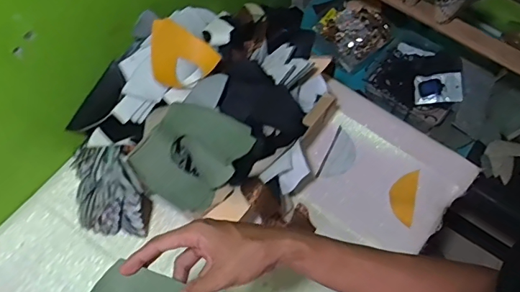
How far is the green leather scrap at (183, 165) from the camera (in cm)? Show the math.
Endpoints: (217, 110), (165, 201)
True size: about 16.1 cm
Size in pixels = sqrt((217 - 165)^2 + (201 - 110)^2) = 105 px
Focal length: about 470 px
Depth = focal length * true size / size in pixels = 470 * 16.1 / 105 = 72.1 cm
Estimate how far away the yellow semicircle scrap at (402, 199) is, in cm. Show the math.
Endpoints: (416, 170), (408, 227)
True size: about 10.7 cm
Size in pixels = sqrt((416 - 408)^2 + (227 - 170)^2) = 58 px
Depth = focal length * true size / size in pixels = 470 * 10.7 / 58 = 86.7 cm
